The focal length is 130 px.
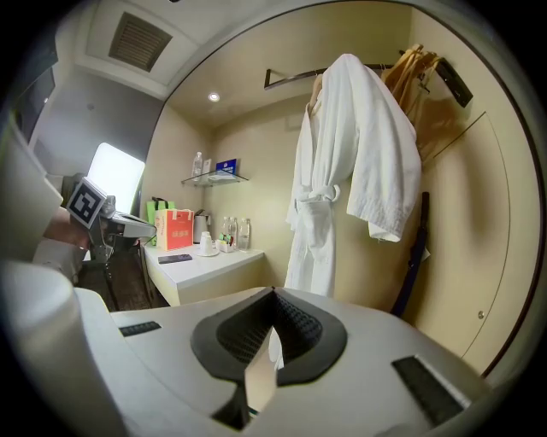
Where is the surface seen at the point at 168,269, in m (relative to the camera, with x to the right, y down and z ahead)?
(-0.454, 0.208, 0.442)

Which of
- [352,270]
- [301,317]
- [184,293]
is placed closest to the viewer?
[301,317]

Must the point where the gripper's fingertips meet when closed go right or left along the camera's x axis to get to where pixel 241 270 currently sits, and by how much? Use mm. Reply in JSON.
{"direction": "left", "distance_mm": 181}

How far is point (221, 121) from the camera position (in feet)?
3.349

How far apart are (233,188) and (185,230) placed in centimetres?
46.8

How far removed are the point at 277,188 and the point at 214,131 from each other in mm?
1027

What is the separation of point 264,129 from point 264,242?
0.811 meters

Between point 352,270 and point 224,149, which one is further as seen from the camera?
point 224,149

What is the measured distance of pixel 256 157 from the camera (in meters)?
0.862

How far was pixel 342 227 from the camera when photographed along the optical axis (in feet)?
1.998

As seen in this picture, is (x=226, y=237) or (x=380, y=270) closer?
(x=380, y=270)

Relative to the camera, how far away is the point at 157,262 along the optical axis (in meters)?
0.473

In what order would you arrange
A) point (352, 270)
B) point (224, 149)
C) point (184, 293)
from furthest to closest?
1. point (224, 149)
2. point (352, 270)
3. point (184, 293)

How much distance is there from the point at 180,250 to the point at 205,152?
3.133 ft

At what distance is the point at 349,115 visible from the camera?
0.825 feet

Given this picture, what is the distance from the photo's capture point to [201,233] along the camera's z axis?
3.031 feet

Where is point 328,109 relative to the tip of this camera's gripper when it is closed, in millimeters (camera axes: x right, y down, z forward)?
(163, -382, 194)

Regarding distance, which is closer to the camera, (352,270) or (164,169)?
(352,270)

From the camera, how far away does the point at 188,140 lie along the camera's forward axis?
3.066 ft

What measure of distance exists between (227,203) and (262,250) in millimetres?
476

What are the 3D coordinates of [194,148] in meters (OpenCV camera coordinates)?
(-0.755, -0.665, 1.003)

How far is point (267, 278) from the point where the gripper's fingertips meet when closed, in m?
0.796

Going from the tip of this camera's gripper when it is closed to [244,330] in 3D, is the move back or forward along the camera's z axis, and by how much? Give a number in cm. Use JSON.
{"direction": "back", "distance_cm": 3.8}

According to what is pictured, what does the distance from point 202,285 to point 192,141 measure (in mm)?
1215

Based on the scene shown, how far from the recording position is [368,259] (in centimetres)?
54.1

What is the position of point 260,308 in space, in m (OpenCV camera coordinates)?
(-0.012, 0.067, 0.087)

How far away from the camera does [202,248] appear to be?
2.180ft
